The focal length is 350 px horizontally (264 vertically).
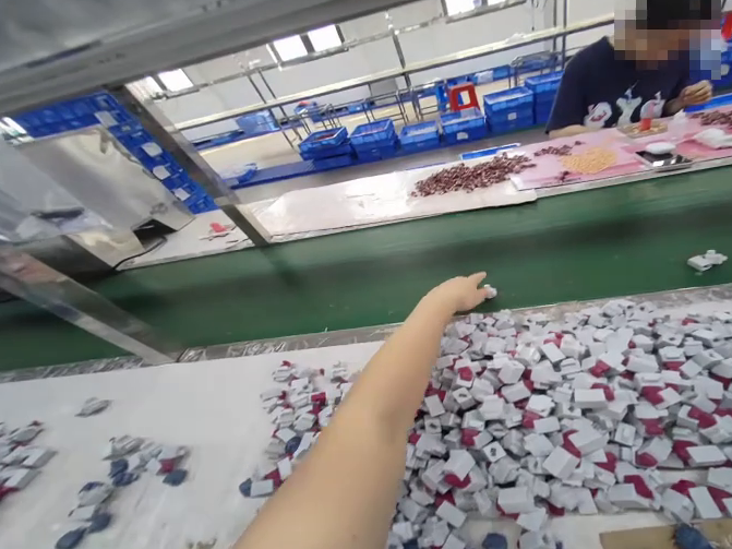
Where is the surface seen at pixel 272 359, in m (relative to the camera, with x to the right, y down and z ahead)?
(-0.133, 0.169, 0.543)

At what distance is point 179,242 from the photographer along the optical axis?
3.963 ft

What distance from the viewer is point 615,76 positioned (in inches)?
36.47

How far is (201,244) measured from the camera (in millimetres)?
1130

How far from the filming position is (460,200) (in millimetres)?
810

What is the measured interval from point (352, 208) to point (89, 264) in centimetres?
77.2

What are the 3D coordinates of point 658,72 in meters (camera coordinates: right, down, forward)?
(0.853, -0.787, 0.894)

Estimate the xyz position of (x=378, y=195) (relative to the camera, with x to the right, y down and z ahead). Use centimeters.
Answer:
(4.5, -30.2, 102.0)

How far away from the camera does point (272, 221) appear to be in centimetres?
108.1

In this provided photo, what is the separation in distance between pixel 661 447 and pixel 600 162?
832 millimetres

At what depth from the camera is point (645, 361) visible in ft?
0.944

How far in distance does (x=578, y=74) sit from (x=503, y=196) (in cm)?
69.0

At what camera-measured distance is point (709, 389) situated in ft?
0.840

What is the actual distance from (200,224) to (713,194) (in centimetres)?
142.0

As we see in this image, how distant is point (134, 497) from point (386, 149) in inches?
157.55

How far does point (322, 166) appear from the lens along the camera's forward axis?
3950mm

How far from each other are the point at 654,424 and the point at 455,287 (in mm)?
251

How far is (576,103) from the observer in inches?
39.15
